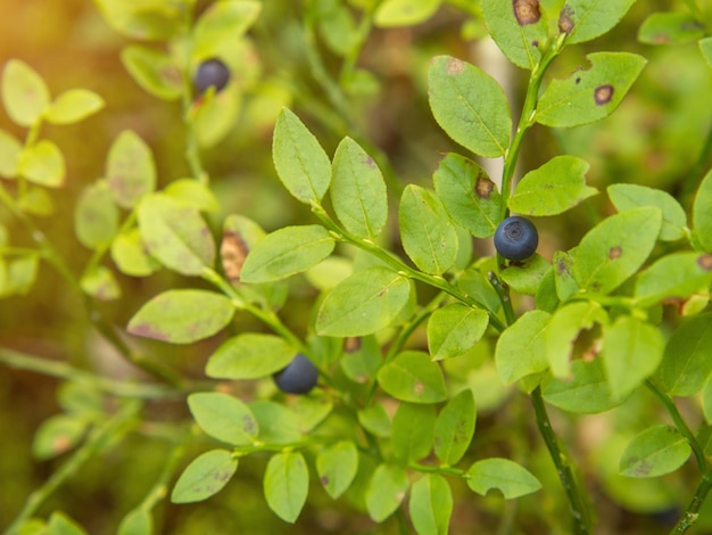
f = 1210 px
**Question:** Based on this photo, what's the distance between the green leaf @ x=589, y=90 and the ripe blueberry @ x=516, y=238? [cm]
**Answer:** 2.8 cm

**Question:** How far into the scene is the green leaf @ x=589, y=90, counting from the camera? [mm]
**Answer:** 202 mm

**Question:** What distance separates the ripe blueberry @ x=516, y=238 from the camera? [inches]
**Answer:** 7.9 in

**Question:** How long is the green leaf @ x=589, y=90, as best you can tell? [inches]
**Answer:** 0.8 in

